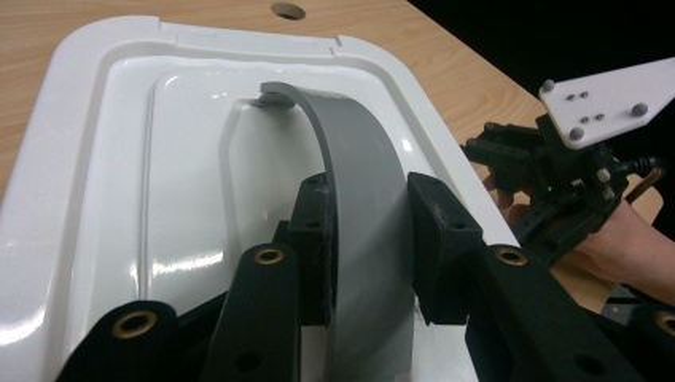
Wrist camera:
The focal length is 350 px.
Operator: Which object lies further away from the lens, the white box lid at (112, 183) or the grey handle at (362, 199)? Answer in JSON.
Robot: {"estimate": "white box lid"}
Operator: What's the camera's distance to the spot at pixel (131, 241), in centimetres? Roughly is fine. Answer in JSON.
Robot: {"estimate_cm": 11}
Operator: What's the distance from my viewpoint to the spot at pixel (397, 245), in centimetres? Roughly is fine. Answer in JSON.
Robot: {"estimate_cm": 9}
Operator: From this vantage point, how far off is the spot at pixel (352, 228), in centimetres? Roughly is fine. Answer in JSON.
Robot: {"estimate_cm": 8}
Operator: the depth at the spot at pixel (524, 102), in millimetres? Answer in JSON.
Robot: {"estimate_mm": 492}
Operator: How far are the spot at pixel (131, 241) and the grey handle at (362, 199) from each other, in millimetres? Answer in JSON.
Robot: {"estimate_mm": 78}
